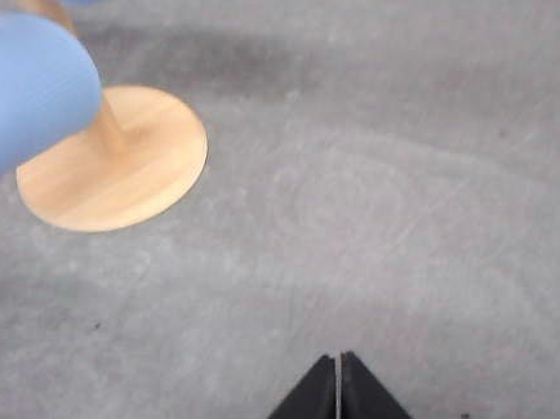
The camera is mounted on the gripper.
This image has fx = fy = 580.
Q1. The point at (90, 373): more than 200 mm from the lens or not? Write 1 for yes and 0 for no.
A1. 1

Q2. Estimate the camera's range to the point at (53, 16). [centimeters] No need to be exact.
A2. 39 cm.

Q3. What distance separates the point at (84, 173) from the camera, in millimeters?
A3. 480 mm.

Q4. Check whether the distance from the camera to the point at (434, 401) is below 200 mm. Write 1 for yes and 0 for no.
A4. 0

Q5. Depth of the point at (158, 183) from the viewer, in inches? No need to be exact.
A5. 18 in.

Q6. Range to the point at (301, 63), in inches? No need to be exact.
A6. 22 in.

